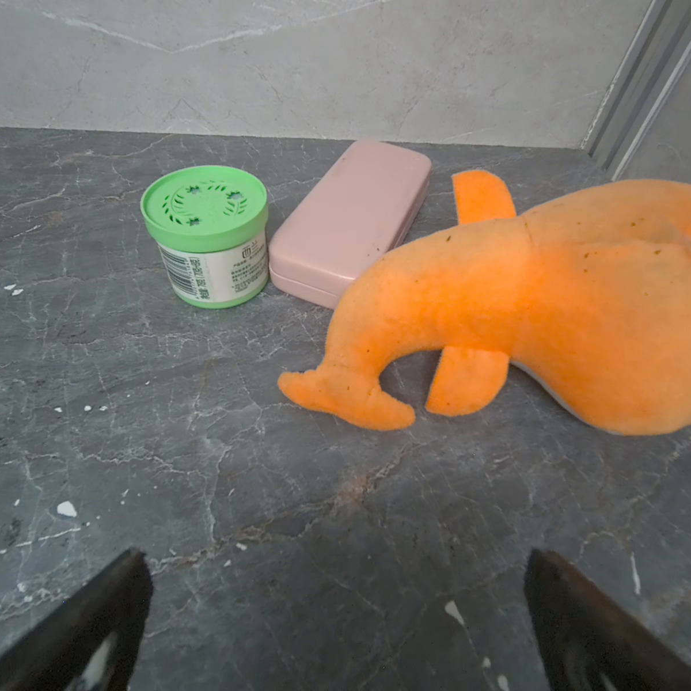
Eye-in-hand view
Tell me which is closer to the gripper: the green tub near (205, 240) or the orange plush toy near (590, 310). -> The orange plush toy
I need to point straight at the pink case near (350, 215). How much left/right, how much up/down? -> Right: 0.1 cm / up: 4.7 cm
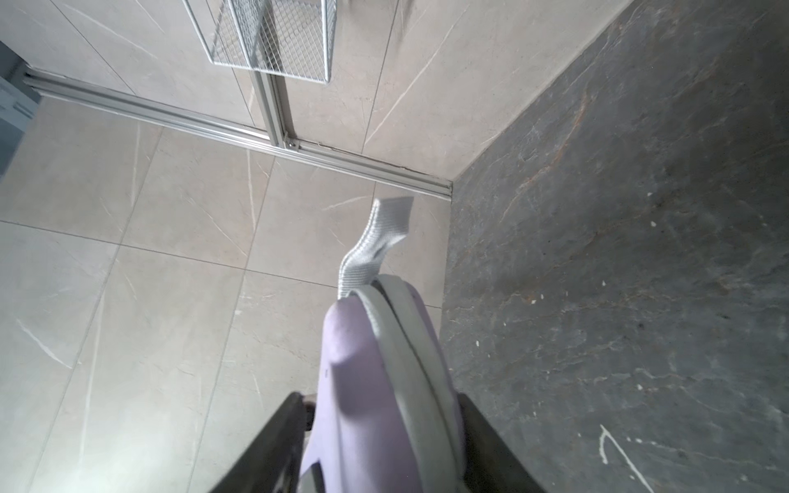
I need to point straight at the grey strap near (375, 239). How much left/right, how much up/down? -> Left: 0.2 cm / up: 5.1 cm
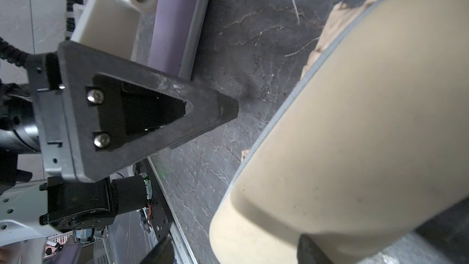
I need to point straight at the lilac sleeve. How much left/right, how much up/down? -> Left: 7.2 cm / up: 10.6 cm
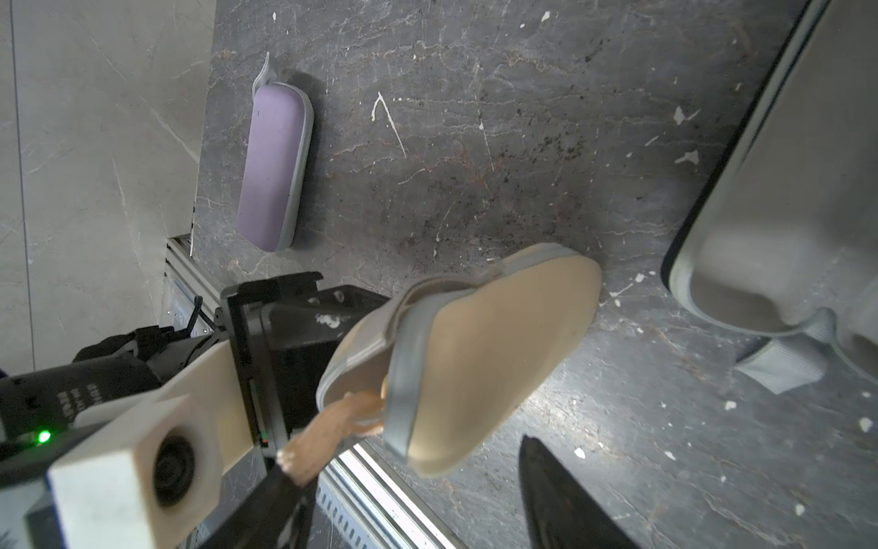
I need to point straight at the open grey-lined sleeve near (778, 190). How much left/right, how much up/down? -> Right: 19.6 cm / up: 5.1 cm
